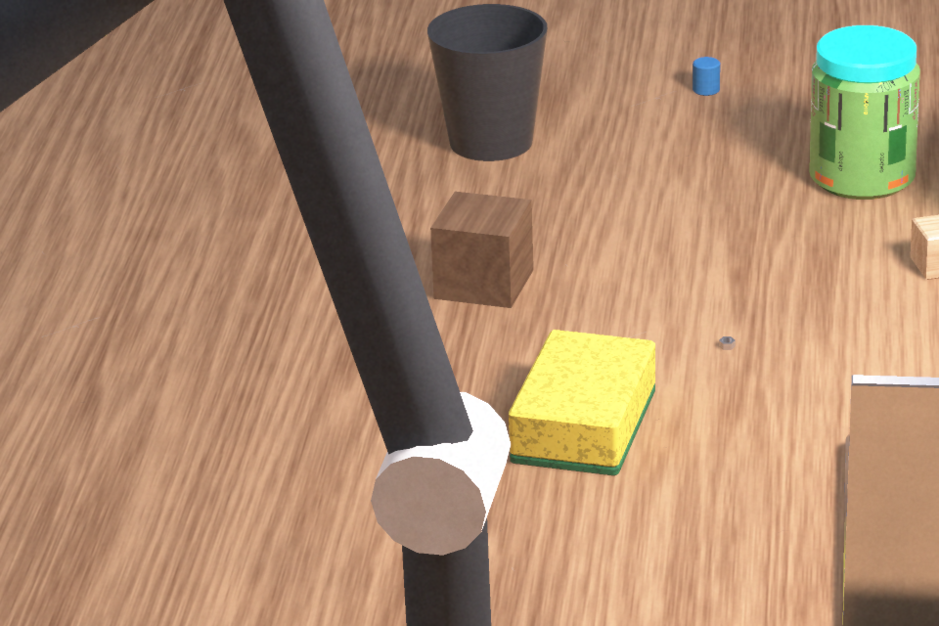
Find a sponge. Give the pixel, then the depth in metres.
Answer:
[582, 402], 1.915 metres

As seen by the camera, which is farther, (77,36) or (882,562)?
(882,562)

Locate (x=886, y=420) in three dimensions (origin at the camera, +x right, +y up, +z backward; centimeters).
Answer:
(22.1, -5.7, -160.4)

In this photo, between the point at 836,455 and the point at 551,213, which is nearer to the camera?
the point at 836,455

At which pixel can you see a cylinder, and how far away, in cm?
(706, 76), 237.5 cm

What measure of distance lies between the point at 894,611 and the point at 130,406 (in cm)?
56.1

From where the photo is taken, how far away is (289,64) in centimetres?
144.6

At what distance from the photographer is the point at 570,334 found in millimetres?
1991

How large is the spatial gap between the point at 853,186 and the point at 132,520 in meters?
0.63

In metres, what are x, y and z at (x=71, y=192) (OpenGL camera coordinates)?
(-0.299, 0.091, -2.278)

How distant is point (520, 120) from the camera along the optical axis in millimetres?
2286

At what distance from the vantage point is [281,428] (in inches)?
77.67

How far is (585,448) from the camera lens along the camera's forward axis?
190.4 cm

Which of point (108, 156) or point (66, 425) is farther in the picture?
point (108, 156)

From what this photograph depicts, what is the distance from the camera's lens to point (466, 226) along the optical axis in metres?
2.09

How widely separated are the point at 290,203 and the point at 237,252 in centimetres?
8.2

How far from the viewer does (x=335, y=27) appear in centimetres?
252.3

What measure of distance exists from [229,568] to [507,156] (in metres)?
0.57

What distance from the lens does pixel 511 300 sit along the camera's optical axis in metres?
2.10
